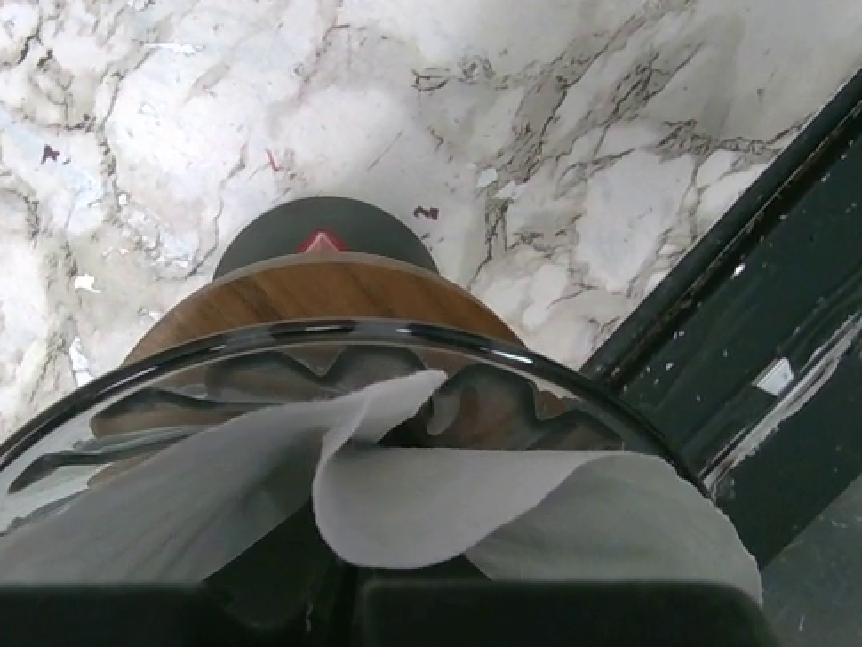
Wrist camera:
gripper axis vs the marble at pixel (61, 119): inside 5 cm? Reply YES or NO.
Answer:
NO.
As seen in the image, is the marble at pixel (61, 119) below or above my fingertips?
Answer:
Above.
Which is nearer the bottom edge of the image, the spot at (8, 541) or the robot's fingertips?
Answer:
The spot at (8, 541).
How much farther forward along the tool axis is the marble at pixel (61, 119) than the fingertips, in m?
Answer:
0.144
